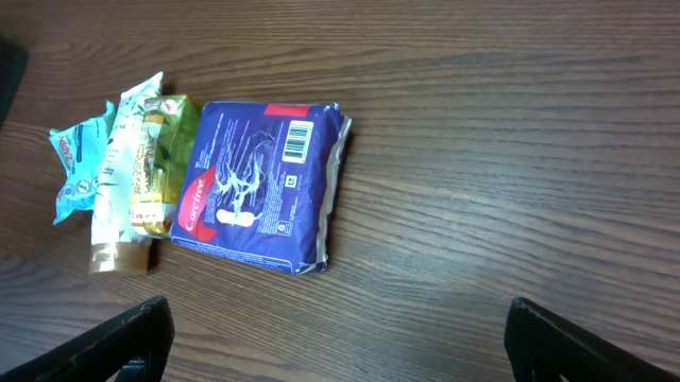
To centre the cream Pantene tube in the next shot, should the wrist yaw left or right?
left

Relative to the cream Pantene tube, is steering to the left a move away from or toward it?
toward

